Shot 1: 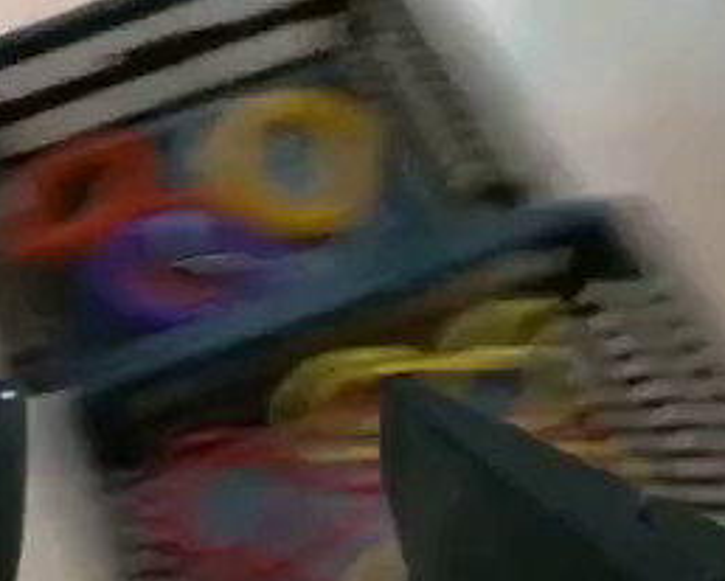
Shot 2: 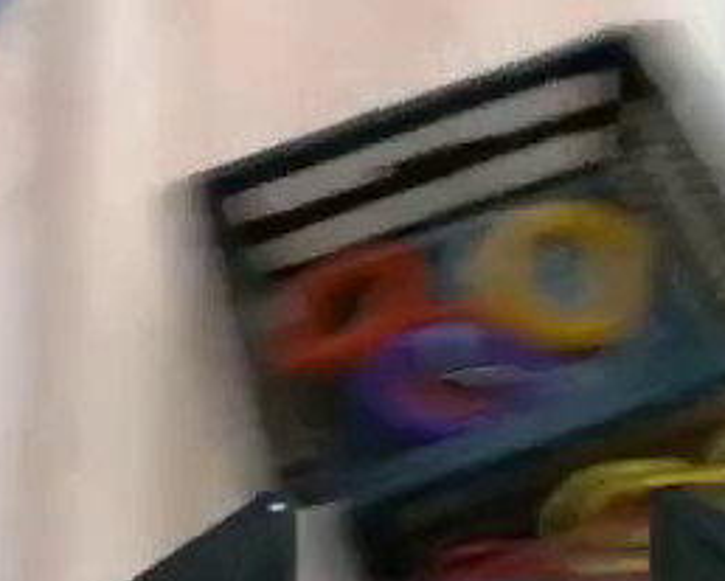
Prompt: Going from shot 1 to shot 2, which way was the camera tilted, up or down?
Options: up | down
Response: up

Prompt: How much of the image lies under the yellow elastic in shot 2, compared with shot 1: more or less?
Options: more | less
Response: less

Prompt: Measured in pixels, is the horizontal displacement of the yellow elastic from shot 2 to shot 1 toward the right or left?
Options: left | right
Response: left

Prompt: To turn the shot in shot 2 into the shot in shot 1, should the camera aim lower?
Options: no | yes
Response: yes

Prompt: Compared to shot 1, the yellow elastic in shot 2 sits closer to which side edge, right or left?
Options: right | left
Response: right

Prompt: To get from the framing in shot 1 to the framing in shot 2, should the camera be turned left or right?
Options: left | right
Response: left

